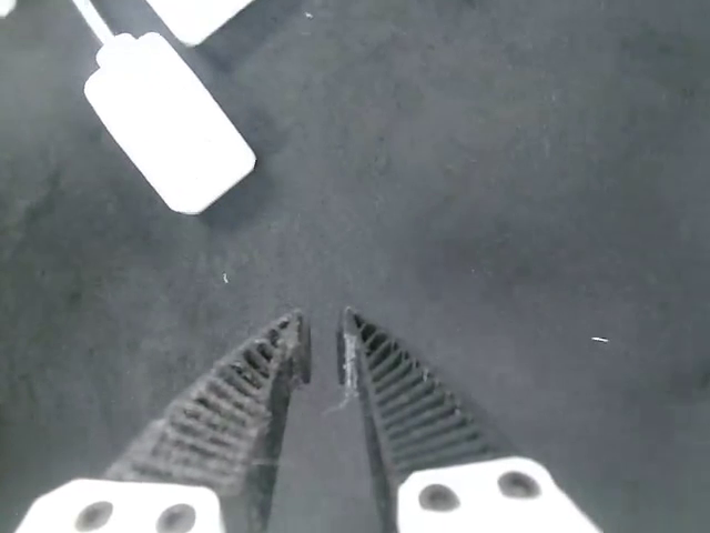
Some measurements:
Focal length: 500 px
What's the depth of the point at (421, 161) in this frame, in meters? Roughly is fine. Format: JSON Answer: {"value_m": 0.18}
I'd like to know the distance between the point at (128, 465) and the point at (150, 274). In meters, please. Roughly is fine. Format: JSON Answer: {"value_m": 0.10}
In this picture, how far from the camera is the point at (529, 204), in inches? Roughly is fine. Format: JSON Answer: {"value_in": 7}
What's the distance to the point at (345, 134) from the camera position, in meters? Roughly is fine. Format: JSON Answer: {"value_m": 0.17}
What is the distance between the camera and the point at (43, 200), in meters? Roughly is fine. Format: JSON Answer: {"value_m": 0.17}
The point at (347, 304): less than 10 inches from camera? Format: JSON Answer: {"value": true}
